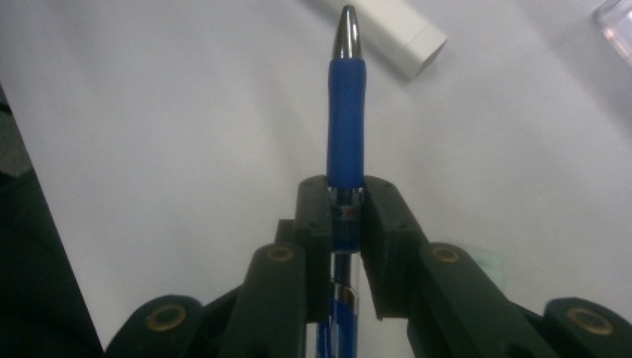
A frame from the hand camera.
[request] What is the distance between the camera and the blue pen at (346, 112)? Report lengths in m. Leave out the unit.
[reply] 0.084
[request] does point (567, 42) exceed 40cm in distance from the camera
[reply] No.
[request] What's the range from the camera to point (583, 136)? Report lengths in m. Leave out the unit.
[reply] 0.159
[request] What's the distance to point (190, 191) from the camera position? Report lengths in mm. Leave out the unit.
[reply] 165
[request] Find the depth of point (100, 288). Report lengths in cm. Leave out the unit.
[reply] 15.8
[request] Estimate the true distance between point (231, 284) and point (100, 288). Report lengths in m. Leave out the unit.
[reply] 0.066
